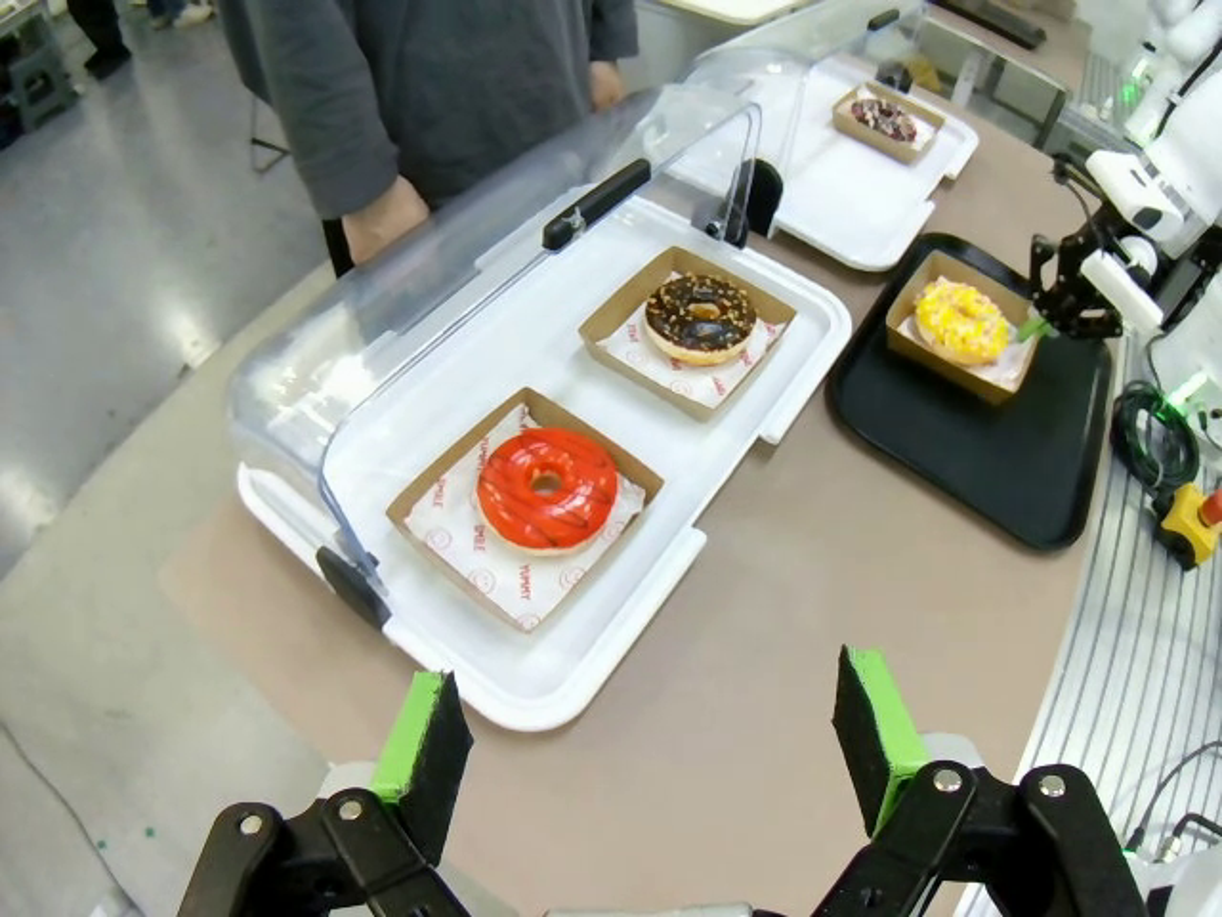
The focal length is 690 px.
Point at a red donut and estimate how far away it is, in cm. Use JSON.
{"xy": [548, 482], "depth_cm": 46.7}
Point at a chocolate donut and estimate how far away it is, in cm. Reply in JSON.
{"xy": [697, 316], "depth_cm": 56.3}
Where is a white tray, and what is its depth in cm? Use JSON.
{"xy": [537, 679], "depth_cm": 41.8}
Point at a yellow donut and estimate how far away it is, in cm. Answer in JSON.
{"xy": [961, 323], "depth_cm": 56.1}
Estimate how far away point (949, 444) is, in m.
0.551
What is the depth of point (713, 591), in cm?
46.9
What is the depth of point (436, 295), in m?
0.354
